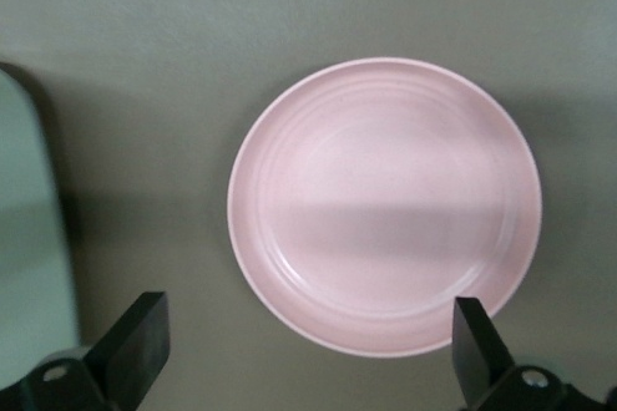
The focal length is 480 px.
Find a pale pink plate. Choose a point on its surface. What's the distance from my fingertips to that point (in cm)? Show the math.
Where the fingertips would meet: pixel (311, 322), depth ≈ 16.4 cm
Pale pink plate: pixel (383, 202), depth ≈ 32.9 cm
Forward = object depth - fingertip depth = 32.9 - 16.4 = 16.5 cm
Right of the fingertips ≈ 3.9 cm
Down from the fingertips ≈ -2.0 cm
Distance = √(forward² + right² + down²) = √(16.5² + 3.9² + (-2.0)²) = 17.1 cm
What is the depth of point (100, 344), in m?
0.117
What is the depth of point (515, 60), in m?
0.312
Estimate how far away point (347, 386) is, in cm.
35.5
